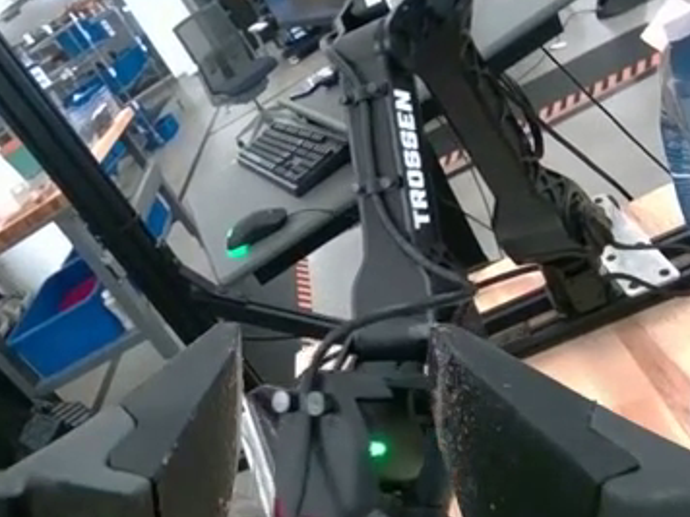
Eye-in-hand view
the surface at [299, 403] camera distance = 35.1 centimeters
camera depth of the surface at [392, 186] = 41.7 centimeters
the surface at [320, 155] depth estimate = 127.8 centimeters
the surface at [320, 155] / the surface at [384, 239] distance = 88.8 centimeters
Euclidean distance the surface at [392, 186] to the surface at [689, 59] = 18.2 centimeters
est. distance the surface at [80, 337] to the surface at [31, 33] = 319.5 centimeters
